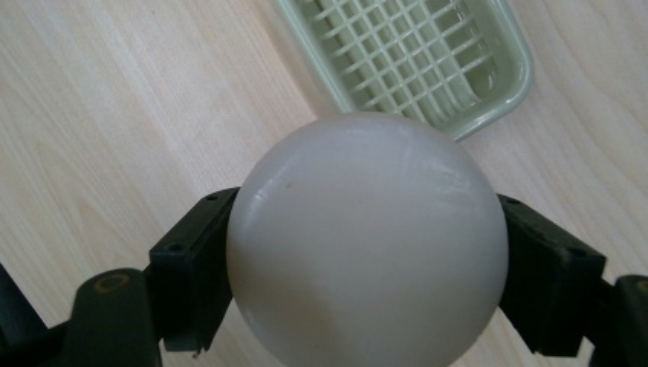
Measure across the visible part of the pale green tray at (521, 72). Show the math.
Real span ≈ 9.6 cm
Edge pixels: (317, 70), (532, 70)
Apparent span = 532 - 317 = 215 px
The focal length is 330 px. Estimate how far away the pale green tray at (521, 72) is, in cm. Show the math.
Distance = focal length · real span / apparent span = 330 · 9.6 / 215 = 14.7 cm
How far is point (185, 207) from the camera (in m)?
0.197
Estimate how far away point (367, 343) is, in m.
0.075
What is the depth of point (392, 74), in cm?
17.4
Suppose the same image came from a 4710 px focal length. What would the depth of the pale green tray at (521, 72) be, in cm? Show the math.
Distance = focal length · real span / apparent span = 4710 · 9.6 / 215 = 210.3 cm
